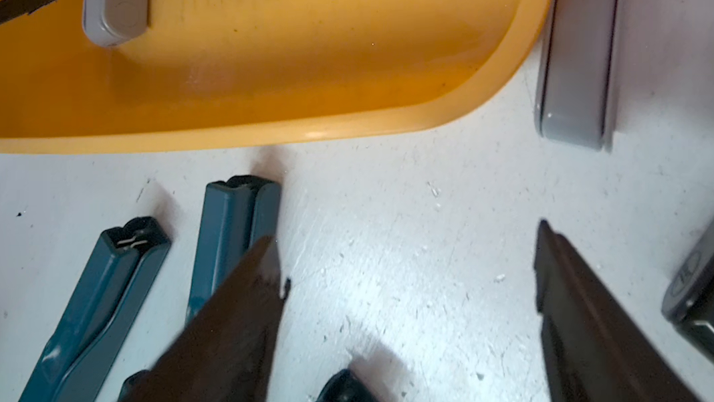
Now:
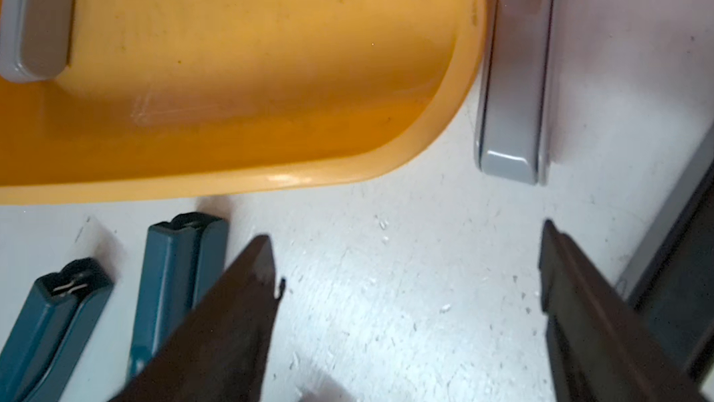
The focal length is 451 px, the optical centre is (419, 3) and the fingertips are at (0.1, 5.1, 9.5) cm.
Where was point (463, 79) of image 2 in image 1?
[526, 36]
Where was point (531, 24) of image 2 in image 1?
out of view
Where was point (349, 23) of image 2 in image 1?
out of view
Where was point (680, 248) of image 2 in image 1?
out of view
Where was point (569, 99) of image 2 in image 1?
[635, 66]
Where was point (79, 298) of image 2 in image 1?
[140, 252]
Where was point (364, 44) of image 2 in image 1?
[417, 11]
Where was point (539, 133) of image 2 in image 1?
[605, 99]
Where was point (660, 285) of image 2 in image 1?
out of view
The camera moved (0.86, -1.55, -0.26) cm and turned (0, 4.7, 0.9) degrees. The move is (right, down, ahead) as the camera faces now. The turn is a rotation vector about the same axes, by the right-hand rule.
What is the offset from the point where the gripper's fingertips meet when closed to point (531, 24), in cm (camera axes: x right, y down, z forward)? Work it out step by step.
Match in image 1: out of view, so can't triangulate
Estimated depth ≈ 17.2 cm
Right of the camera = (x − centre x) × depth / focal length = (531 − 419) × 17.2 / 451 = 4.3 cm
Down from the camera = (y − centre y) × depth / focal length = (24 − 3) × 17.2 / 451 = 0.8 cm
Offset = (right, down, depth) − fingertips = (4.3, 0.8, 17.2) − (0.1, 5.1, 9.5) = (4.2, -4.3, 7.7) cm
Would the fingertips close on that exact spot? no
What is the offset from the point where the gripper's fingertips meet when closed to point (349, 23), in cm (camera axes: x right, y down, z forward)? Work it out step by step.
Match in image 1: out of view, so can't triangulate
Estimated depth ≈ 23.4 cm
Right of the camera = (x − centre x) × depth / focal length = (349 − 419) × 23.4 / 451 = -3.6 cm
Down from the camera = (y − centre y) × depth / focal length = (23 − 3) × 23.4 / 451 = 1.0 cm
Offset = (right, down, depth) − fingertips = (-3.6, 1.0, 23.4) − (0.1, 5.1, 9.5) = (-3.7, -4.1, 13.9) cm
Would the fingertips close on that exact spot? no
